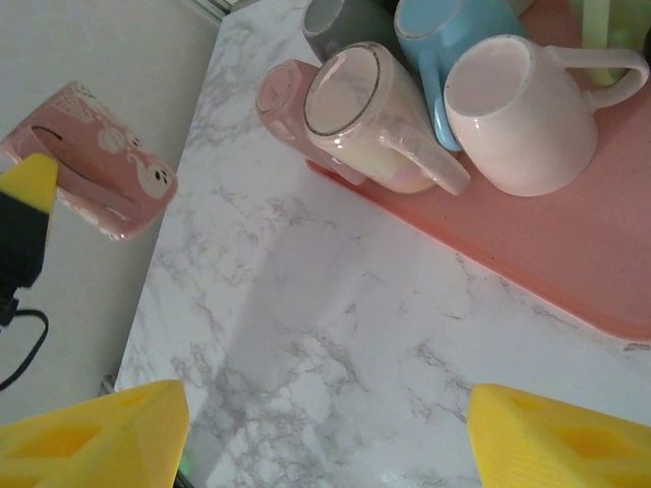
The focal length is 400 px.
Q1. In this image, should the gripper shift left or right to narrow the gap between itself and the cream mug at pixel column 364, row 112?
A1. Right.

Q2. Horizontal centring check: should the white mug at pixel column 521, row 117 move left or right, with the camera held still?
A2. Left.

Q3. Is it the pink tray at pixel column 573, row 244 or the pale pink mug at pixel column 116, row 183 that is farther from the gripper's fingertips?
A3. The pale pink mug.

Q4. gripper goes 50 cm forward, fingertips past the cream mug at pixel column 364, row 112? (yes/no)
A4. Yes.

